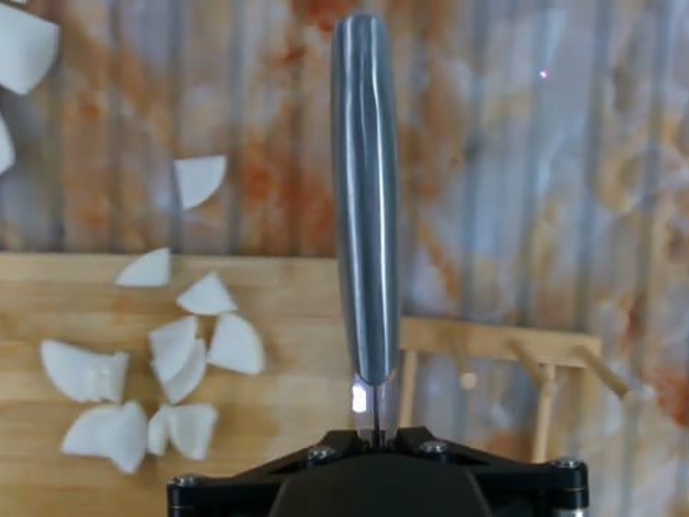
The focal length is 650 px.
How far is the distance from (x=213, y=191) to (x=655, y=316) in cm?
31.2

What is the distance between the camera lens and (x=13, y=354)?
1.454 ft

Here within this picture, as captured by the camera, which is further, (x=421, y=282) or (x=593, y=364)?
(x=421, y=282)

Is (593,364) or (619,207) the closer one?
(593,364)

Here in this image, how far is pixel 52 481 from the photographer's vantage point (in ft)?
1.476

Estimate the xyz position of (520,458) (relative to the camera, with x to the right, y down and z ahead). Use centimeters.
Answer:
(12.3, 14.0, 44.7)

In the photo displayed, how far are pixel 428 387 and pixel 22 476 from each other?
0.282 meters

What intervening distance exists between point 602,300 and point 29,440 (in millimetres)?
398

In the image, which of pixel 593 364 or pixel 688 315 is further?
pixel 688 315

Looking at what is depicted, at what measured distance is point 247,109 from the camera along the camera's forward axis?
1.432 ft

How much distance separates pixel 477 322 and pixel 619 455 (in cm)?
13.9

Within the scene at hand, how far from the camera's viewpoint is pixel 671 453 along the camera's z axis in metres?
0.443

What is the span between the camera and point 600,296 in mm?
434

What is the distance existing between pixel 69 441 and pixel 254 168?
0.217 metres

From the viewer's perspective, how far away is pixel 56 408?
445mm

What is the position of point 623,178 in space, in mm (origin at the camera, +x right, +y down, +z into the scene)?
(187, -53, 426)

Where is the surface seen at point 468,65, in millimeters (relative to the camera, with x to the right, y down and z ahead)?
(82, -127, 425)

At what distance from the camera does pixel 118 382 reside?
424mm

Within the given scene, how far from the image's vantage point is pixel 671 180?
16.70 inches

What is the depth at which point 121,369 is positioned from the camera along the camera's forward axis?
16.75 inches

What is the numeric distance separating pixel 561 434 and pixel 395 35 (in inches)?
11.61
